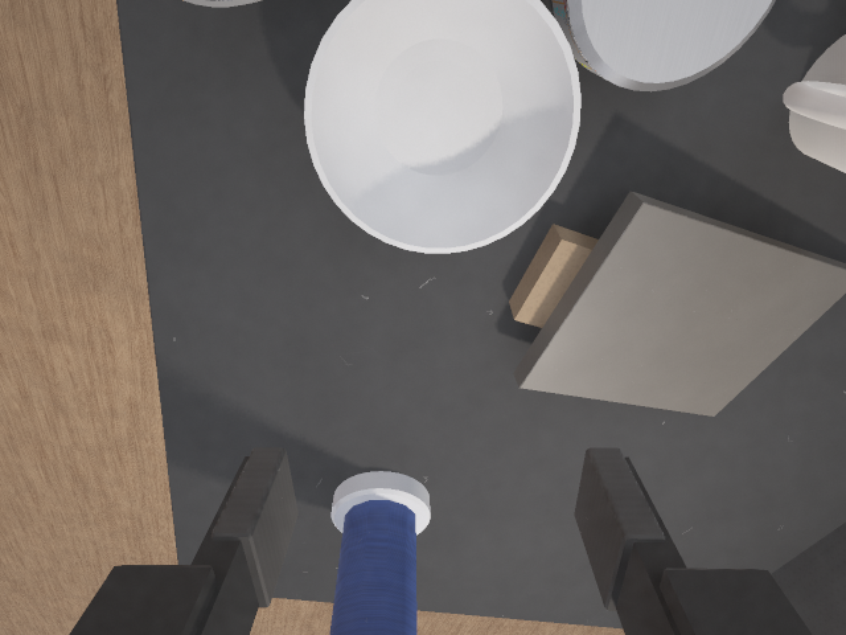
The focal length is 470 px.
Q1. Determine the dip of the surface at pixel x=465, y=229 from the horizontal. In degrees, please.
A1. 69

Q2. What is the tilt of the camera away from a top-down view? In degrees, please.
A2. 37

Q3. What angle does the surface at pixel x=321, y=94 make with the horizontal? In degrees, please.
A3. 72

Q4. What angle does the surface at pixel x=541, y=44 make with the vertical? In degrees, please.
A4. 24

